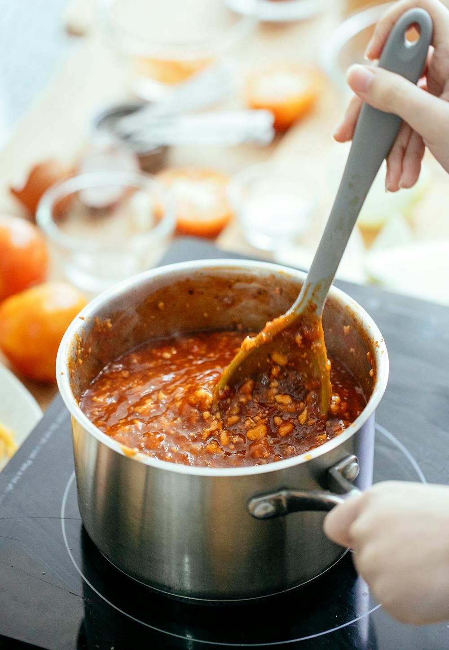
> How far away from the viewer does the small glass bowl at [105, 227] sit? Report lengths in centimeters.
approximately 96.2 cm
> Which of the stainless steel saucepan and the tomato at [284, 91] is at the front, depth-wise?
the stainless steel saucepan
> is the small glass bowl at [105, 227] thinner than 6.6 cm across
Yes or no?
no
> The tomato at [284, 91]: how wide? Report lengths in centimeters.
approximately 7.4 cm
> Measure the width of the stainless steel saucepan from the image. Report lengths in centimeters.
approximately 16.8 cm
